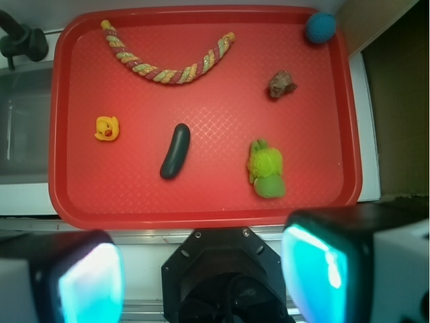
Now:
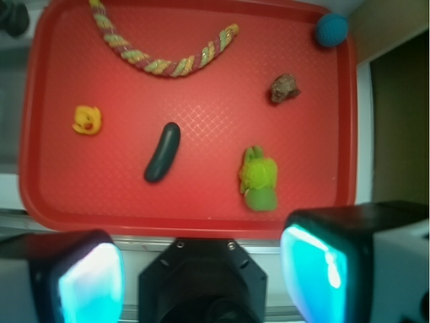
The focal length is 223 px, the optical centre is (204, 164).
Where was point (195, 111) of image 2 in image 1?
[201, 112]
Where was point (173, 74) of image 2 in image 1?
[179, 81]
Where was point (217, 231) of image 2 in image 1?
[231, 220]
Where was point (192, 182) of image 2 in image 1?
[204, 176]
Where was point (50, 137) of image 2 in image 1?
[75, 146]
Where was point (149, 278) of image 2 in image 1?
[171, 269]
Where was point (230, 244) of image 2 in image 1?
[245, 231]
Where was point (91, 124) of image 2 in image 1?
[110, 131]
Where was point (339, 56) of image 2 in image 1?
[331, 50]
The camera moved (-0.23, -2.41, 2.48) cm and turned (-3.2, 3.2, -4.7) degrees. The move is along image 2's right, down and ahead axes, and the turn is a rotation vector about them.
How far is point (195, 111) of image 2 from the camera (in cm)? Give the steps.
Match in image 1: (201, 112)
Lens distortion: small
Without the rotation = (201, 112) rotated by (3.2, -3.2, 4.7) degrees = (193, 98)
Disparity in y = 98 - 111 = -13 px
Pixels from centre = 98 - 164 = -66 px
Depth = (focal length · move down - pixels from centre · move ahead) / disparity = (223 · (-2.41) - (-66) · 2.48) / (-13) = (-537.43 - (-163.68)) / (-13) = -373.75 / (-13) = 28.8 cm
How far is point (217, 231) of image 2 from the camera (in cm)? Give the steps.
Match in image 1: (231, 220)
Lens distortion: small
Without the rotation = (231, 220) rotated by (3.2, -3.2, 4.7) degrees = (214, 208)
Disparity in y = 208 - 231 = -23 px
Pixels from centre = 208 - 164 = 44 px
Depth = (focal length · move down - pixels from centre · move ahead) / disparity = (223 · (-2.41) - 44 · 2.48) / (-23) = (-537.43 - 109.12) / (-23) = -646.55 / (-23) = 28.1 cm
